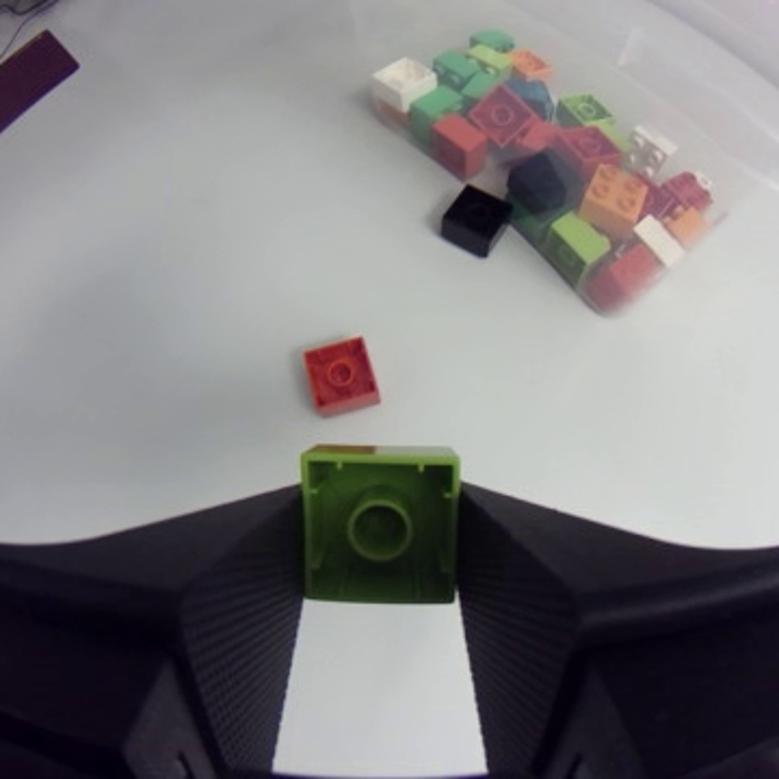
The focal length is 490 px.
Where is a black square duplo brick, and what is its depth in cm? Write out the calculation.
Pixel: (477, 215)
Endpoints: (450, 208), (500, 233)
Size in pixels = √((500 - 450)² + (233 - 208)²) = 56 px
True size ≈ 3.3 cm
Distance = focal length × true size / size in pixels = 490 × 3.3 / 56 = 28.9 cm
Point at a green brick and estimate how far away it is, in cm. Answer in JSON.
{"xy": [379, 490], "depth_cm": 9.7}
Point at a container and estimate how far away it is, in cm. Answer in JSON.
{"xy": [615, 111], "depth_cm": 15.5}
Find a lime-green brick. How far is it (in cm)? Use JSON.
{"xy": [576, 245], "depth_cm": 24.4}
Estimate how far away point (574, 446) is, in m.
0.245
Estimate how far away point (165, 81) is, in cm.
37.8
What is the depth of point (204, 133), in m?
0.343
